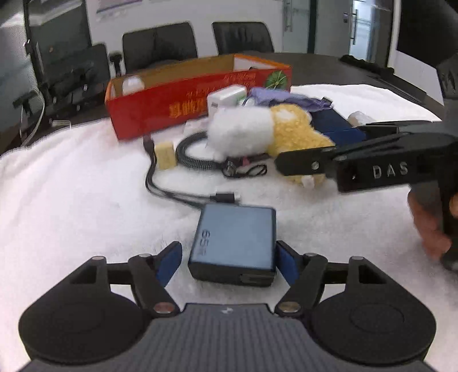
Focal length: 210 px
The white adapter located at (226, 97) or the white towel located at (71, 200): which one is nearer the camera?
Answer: white towel
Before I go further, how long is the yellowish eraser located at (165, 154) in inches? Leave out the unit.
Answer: 1.3
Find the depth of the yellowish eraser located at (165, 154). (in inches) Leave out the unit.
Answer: 9.0
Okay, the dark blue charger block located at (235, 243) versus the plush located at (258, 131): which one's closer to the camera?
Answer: dark blue charger block
